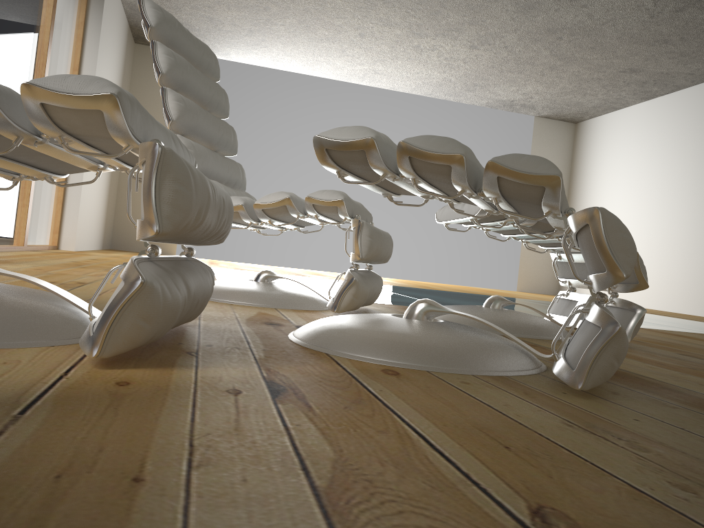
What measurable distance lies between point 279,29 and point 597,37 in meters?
3.09

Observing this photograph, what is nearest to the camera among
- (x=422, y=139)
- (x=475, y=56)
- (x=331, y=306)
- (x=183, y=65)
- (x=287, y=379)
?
(x=287, y=379)

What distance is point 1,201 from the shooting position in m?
3.59

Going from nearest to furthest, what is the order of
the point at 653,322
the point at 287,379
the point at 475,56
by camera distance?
1. the point at 287,379
2. the point at 653,322
3. the point at 475,56

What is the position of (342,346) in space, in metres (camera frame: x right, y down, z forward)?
(-0.02, 0.19, 1.12)

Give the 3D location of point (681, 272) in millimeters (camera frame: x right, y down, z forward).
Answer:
(3486, 284, 6444)

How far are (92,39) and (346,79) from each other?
3.36 m

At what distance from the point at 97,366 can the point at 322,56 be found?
6543 millimetres

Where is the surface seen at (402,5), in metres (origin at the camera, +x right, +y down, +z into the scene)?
(0.44, -2.11, 5.36)

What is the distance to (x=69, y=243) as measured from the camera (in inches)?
200

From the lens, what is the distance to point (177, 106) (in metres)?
1.98

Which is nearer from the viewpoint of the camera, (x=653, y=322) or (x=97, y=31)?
(x=653, y=322)

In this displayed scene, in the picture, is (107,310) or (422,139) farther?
(422,139)

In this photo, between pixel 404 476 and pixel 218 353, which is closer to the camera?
pixel 404 476

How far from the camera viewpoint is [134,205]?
720 centimetres

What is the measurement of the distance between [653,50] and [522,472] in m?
6.18

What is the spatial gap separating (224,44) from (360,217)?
5.58 m

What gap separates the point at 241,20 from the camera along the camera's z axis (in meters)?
6.12

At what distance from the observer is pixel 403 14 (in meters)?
5.54

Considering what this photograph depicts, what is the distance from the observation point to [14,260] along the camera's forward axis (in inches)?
116

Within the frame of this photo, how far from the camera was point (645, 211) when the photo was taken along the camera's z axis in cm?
707

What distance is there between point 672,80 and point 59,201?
6.16 m

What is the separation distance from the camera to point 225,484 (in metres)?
0.45
